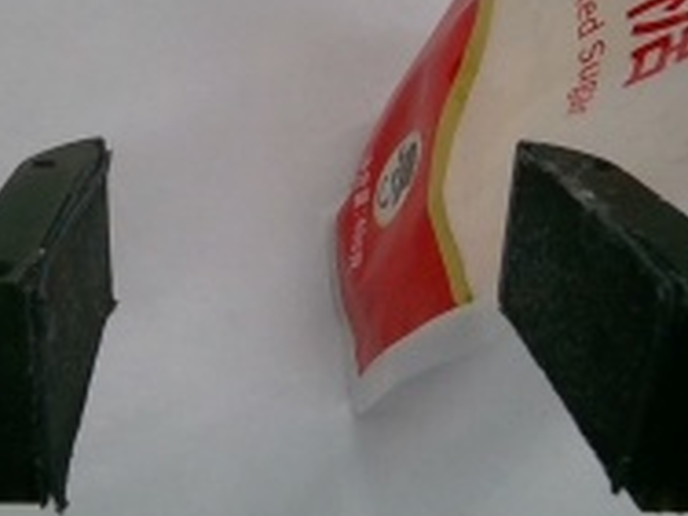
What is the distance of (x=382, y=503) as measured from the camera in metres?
0.190

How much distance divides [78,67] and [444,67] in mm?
96

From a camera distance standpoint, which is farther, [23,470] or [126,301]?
[126,301]

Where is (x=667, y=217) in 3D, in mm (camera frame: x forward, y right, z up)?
(87, 33, 4)

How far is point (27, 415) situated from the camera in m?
0.073

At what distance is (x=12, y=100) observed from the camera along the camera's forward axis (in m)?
0.190

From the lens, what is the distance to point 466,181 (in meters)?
0.149

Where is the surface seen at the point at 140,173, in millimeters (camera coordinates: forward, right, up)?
(196, -52, 21)

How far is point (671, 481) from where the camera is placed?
8.4 cm

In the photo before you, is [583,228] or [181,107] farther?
[181,107]

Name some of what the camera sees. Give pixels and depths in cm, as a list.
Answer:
- sugar pouch [627,64]: 13.1 cm

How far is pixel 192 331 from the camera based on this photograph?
0.612 feet

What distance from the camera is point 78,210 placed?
0.086 meters

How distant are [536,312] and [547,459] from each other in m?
0.122

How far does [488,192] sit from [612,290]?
57 mm

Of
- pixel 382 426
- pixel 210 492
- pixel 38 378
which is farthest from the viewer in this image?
pixel 382 426

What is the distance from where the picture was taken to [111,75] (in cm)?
20.3

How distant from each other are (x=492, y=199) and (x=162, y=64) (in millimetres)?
112
